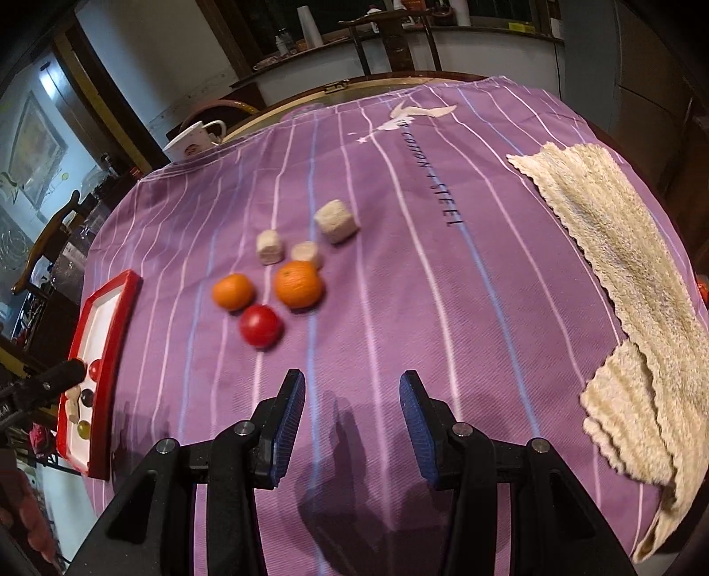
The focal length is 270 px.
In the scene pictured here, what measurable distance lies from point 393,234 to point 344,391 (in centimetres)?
12.6

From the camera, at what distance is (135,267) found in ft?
1.104

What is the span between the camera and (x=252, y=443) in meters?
0.072

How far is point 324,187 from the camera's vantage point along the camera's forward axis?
277 millimetres

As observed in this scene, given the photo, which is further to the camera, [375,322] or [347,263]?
[347,263]

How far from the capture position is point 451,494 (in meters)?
0.114

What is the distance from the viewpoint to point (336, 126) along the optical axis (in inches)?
14.58

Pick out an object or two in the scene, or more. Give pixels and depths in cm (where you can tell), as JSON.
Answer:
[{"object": "cream knitted towel", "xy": [621, 265]}, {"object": "red fruit", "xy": [259, 324], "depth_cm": 18.4}]

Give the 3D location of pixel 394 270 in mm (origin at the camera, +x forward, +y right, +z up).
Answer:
(196, 32, 25)

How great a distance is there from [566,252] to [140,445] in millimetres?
422

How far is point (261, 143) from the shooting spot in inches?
15.19

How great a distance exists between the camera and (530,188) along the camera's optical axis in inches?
7.82

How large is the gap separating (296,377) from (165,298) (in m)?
0.259

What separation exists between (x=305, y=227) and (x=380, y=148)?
0.133 meters

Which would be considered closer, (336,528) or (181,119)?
(336,528)

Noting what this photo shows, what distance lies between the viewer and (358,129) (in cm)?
34.6

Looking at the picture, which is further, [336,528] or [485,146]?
[485,146]

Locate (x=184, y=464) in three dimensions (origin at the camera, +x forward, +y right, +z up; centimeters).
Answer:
(6.0, -5.0, -4.8)
